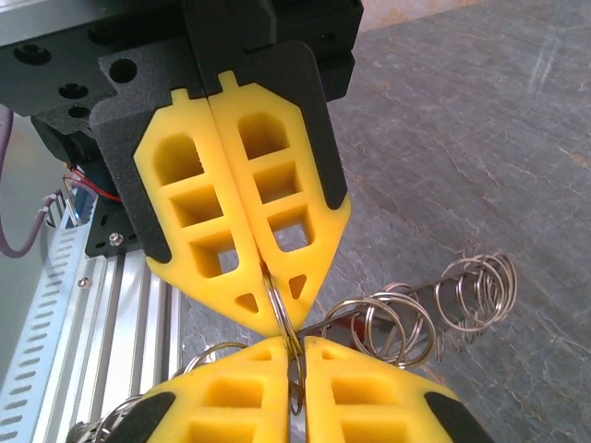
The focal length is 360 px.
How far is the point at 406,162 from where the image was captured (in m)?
0.380

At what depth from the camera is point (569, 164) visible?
1.122ft

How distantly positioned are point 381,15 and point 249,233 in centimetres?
68.6

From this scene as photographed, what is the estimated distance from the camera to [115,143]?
8.2 centimetres

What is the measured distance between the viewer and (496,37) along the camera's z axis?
515 millimetres

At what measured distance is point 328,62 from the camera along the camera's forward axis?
0.129m

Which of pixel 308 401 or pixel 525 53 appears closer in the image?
pixel 308 401

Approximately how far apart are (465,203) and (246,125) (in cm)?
29.7

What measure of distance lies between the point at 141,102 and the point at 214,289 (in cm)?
4.7

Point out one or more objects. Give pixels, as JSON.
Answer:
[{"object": "wiry keyring", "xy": [476, 291]}]

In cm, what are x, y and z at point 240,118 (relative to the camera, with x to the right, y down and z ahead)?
(-1.4, -2.4, 8.5)

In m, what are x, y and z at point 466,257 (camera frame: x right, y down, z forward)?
(0.138, 0.033, 0.296)

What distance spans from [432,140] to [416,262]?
161 mm

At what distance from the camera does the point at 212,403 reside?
0.070 m

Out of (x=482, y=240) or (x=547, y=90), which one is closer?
(x=482, y=240)

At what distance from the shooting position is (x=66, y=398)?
0.277 meters

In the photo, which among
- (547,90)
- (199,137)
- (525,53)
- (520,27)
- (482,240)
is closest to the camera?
(199,137)

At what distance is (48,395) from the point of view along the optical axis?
280 millimetres
